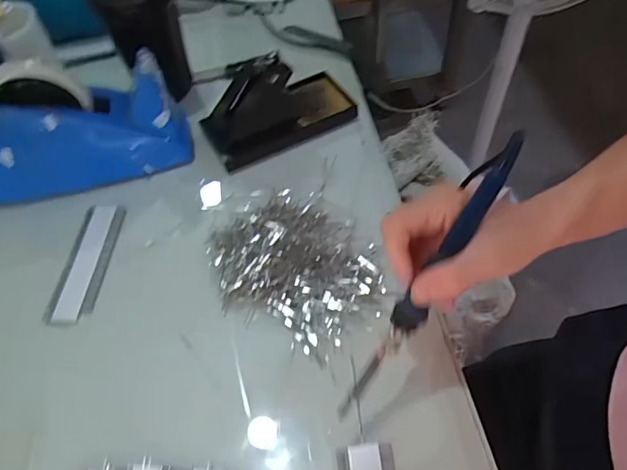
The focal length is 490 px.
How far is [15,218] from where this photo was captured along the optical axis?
0.488 m

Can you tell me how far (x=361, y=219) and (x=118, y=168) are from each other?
25.5 cm

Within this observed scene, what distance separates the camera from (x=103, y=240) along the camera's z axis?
46.3cm

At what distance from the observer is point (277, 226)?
451 millimetres

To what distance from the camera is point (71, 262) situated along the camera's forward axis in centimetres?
45.1

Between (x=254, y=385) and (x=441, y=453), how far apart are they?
0.476ft

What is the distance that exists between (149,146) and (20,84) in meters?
0.119

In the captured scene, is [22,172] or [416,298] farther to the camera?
[22,172]

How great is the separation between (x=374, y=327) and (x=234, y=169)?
0.225m

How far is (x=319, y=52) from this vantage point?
0.609m

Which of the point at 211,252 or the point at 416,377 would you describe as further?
the point at 211,252

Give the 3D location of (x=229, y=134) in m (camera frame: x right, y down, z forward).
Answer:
(-0.089, -0.107, 0.523)

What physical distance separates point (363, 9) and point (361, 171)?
1.121m

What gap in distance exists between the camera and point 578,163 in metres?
2.362

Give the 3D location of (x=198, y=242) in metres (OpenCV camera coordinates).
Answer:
(-0.107, 0.007, 0.457)

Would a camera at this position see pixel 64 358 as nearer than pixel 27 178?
Yes

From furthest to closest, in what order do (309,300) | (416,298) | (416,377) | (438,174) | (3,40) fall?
1. (438,174)
2. (3,40)
3. (309,300)
4. (416,377)
5. (416,298)

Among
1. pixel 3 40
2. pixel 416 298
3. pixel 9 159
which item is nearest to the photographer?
pixel 416 298

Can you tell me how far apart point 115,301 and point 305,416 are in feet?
0.628

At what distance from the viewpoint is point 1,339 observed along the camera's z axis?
16.05 inches

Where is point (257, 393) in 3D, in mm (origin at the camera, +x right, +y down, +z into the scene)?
(-43, 122, 374)

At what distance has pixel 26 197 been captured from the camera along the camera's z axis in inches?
19.55

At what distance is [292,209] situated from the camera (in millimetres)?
469
